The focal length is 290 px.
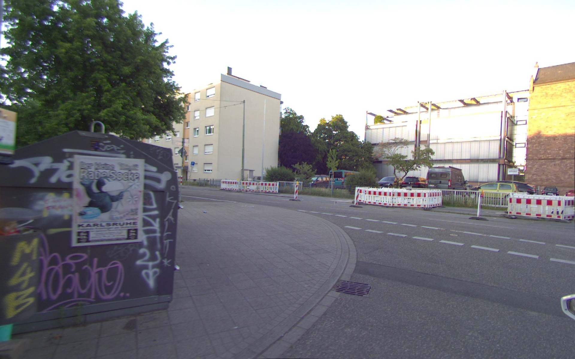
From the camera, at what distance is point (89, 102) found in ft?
50.5

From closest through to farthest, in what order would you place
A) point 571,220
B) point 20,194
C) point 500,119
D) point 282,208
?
point 20,194 < point 282,208 < point 571,220 < point 500,119

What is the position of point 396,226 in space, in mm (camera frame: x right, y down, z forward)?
(3216, 1306, 8917)

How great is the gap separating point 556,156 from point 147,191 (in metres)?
59.2

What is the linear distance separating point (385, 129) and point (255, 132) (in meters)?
30.4

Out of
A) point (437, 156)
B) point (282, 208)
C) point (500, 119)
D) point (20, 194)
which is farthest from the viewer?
point (437, 156)

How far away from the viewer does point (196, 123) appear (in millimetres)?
47279

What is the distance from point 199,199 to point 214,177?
28.3 m

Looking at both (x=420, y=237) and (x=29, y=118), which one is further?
(x=29, y=118)

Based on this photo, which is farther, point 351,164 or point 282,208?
point 351,164

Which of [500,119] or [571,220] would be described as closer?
[571,220]

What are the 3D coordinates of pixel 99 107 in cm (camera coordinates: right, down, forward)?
(-1023, -383, 1585)

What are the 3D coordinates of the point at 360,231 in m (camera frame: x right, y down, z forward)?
(1.92, 1.30, 7.98)

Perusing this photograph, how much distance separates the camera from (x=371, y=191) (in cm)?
2054

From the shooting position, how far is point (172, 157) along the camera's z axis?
52.7 metres

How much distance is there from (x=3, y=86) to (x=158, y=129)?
7.94m

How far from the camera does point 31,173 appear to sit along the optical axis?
2573 millimetres

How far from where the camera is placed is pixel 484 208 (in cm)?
1802

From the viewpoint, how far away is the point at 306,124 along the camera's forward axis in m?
60.3

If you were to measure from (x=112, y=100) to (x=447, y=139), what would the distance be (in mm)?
55628

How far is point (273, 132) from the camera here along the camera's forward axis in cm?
5150

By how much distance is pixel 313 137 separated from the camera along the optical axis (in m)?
57.2

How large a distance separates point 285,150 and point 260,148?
4.38 metres
